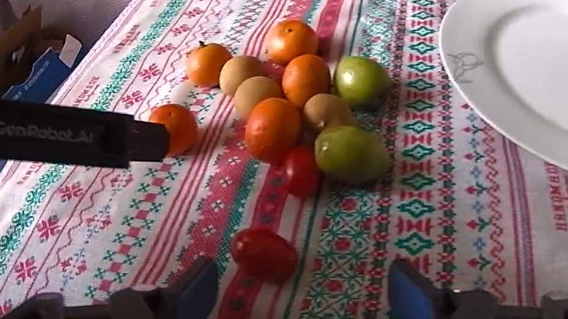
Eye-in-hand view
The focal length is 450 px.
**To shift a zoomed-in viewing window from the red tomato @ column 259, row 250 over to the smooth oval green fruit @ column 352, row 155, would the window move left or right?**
Right

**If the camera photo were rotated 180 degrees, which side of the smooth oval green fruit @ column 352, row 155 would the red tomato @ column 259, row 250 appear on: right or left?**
Right

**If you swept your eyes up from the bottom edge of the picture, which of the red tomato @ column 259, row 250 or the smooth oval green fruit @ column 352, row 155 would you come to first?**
The red tomato

